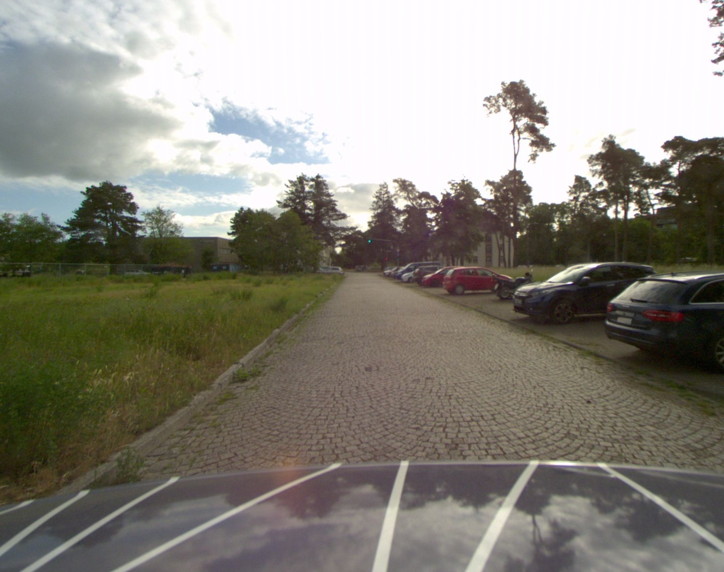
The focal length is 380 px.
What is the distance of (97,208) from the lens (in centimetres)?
8060

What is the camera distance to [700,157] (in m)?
46.4

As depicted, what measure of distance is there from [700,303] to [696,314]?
0.53ft

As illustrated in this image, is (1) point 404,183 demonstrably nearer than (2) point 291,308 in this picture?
No

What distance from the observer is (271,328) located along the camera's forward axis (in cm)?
969

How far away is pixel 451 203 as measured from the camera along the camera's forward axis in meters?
60.4

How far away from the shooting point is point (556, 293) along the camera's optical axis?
958cm

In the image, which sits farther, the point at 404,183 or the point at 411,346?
the point at 404,183

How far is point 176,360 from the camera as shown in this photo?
693cm

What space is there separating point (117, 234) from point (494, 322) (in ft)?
283

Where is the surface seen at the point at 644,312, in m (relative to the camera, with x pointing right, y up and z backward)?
(4.28, -0.41, -5.35)

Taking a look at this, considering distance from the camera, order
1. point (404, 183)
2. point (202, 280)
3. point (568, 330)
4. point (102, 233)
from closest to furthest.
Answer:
point (568, 330), point (202, 280), point (404, 183), point (102, 233)

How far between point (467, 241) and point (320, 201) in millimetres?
30274

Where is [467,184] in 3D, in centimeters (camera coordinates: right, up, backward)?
(2068, 1951, -7108)

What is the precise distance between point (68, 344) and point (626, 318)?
28.7 feet

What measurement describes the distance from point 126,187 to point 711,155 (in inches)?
4054

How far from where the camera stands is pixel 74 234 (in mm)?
78649

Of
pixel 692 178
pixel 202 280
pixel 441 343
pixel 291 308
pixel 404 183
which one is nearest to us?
pixel 441 343

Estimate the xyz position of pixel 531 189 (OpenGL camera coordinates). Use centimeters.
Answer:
(2960, 1662, -6265)

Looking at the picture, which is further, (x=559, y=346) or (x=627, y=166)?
(x=627, y=166)

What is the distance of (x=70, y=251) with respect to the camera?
7474cm

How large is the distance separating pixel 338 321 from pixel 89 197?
87.2m

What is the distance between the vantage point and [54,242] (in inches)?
3314
